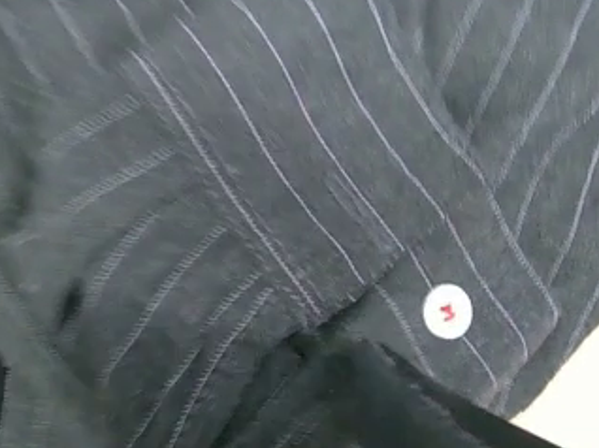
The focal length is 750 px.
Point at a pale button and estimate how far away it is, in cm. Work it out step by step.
Location: (449, 307)
Edge pixels: (448, 285), (448, 339)
Size in pixels = 339 - 285 = 54 px
True size ≈ 1.3 cm
Distance from the camera = focal length × true size / size in pixels = 750 × 1.3 / 54 = 18.1 cm
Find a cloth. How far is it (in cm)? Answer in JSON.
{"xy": [127, 100], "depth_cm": 16.4}
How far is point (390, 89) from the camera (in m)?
0.164
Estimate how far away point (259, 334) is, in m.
0.173
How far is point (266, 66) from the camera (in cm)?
16.4
